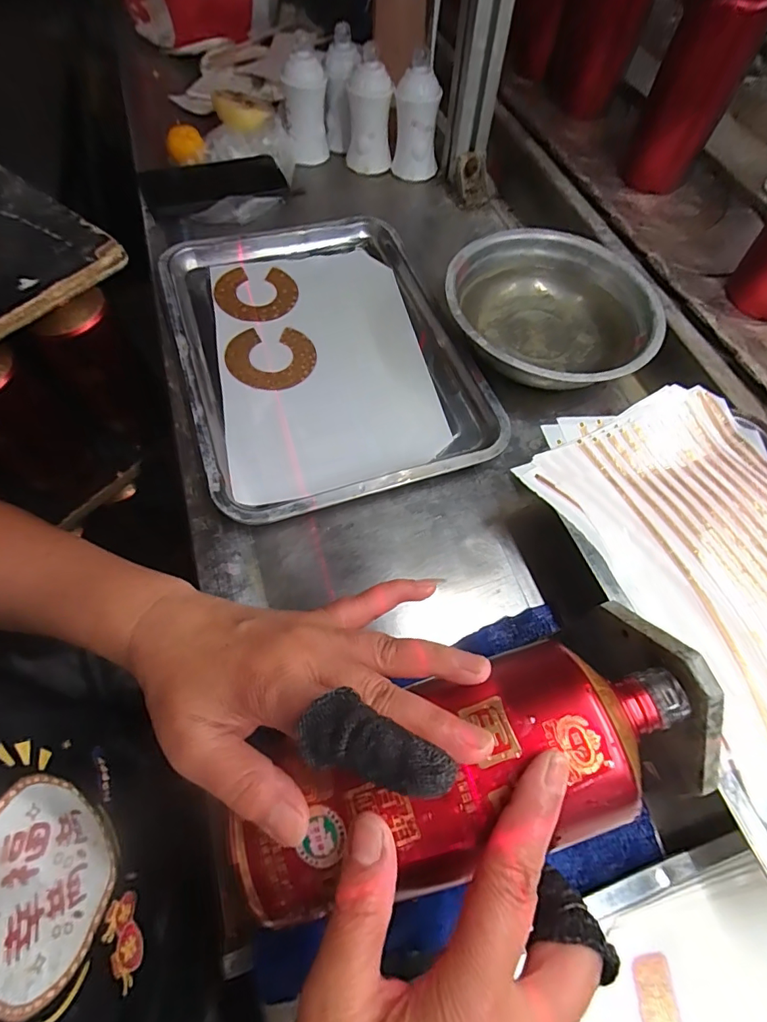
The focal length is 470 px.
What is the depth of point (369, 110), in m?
0.562
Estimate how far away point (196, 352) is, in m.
0.439
